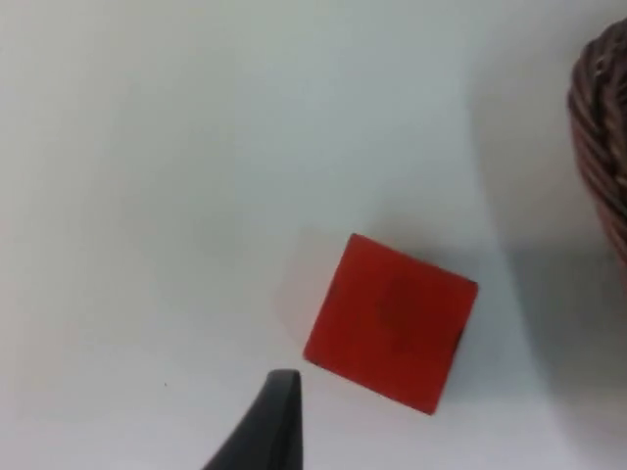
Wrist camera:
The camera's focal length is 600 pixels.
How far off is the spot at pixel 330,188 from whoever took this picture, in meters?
0.268
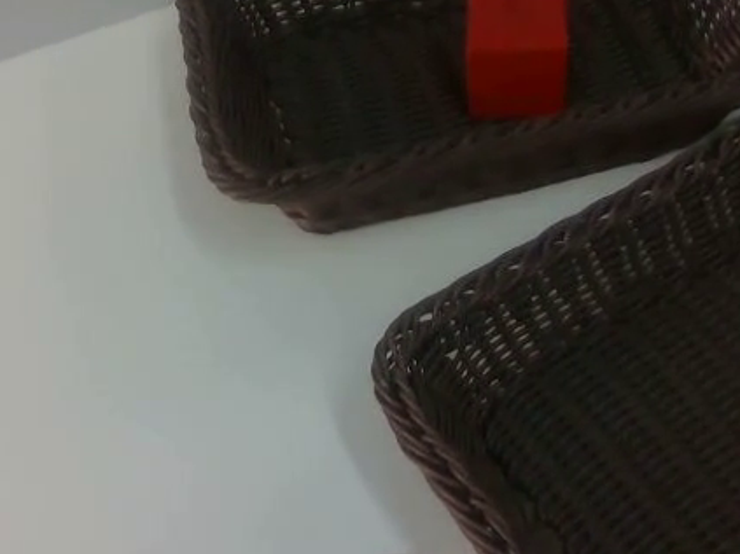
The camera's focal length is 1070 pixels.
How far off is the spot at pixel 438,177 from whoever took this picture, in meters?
0.522
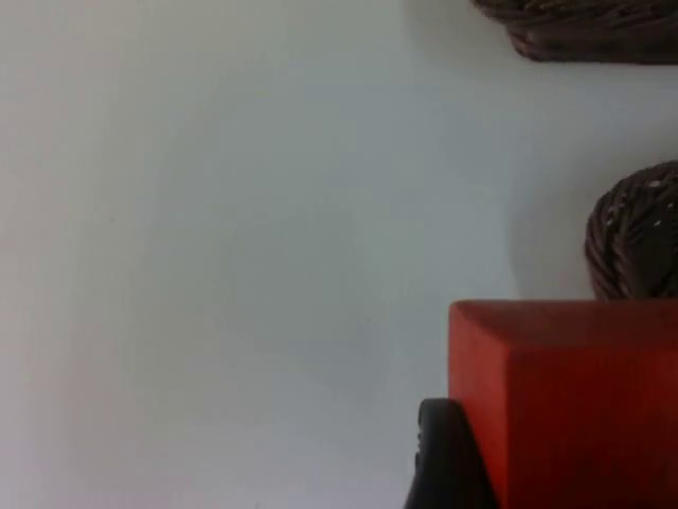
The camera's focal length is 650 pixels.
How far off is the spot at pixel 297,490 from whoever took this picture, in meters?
0.317
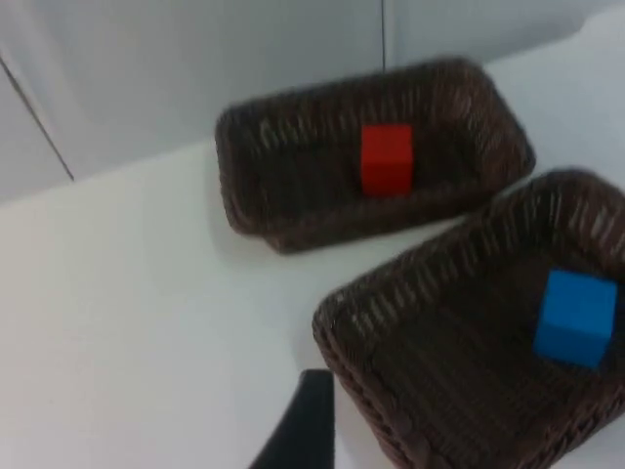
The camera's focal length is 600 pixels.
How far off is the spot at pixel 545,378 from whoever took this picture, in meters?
0.481
